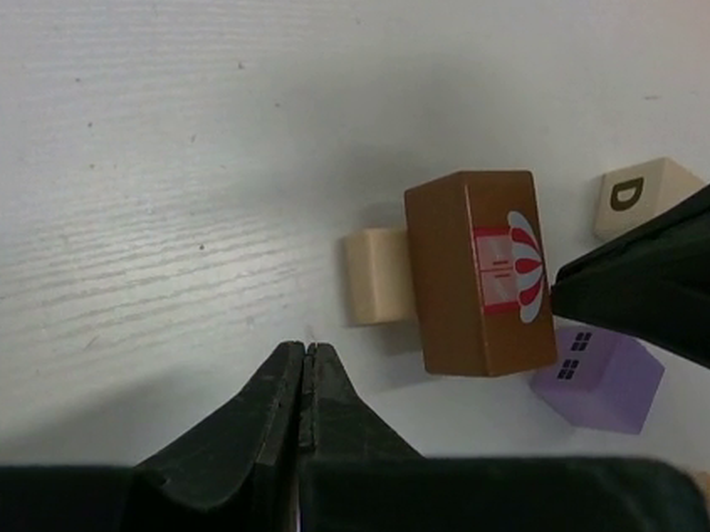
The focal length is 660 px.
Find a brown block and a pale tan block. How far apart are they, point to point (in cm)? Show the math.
Brown block: at (479, 271), depth ~ 18.2 cm
Pale tan block: at (378, 250), depth ~ 20.3 cm
Offset across the image ~ 2.7 cm
Depth offset = 20.3 - 18.2 = 2.1 cm
Distance = sqrt(offset across the image**2 + depth offset**2) = sqrt(2.7**2 + 2.1**2) = 3.4 cm
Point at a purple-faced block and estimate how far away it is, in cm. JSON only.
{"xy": [601, 385], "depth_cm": 22.6}
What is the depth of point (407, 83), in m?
0.228
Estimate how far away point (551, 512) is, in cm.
3.2
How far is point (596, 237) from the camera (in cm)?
26.1
